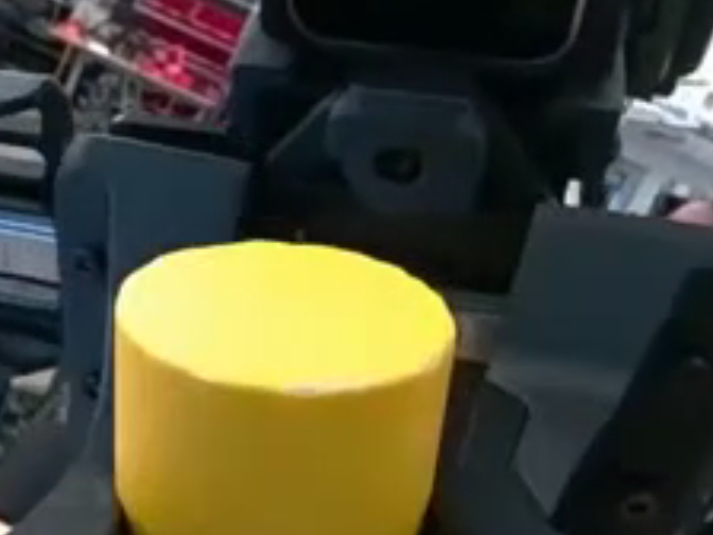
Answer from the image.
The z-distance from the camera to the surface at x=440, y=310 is 10.1 cm.
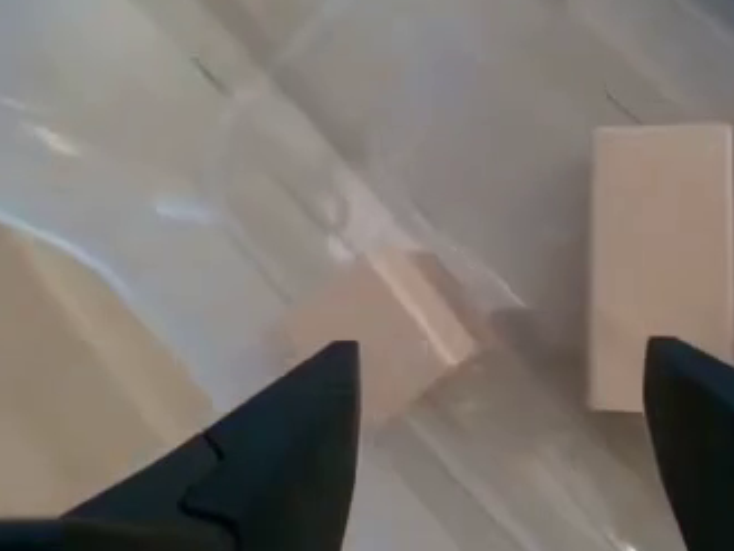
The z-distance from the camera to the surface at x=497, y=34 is 18.0 cm.
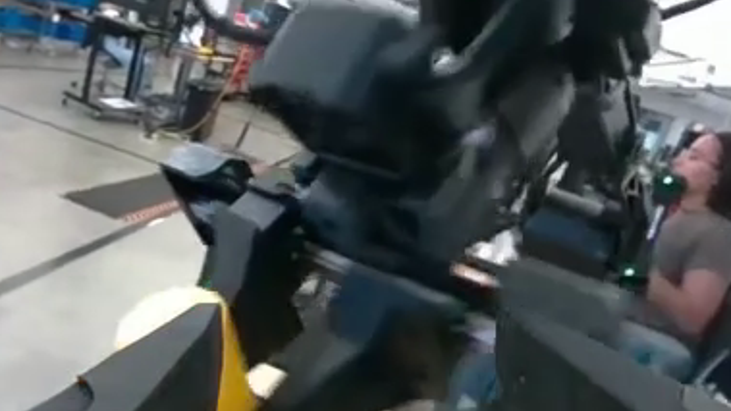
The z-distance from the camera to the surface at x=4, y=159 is 390.9 cm.
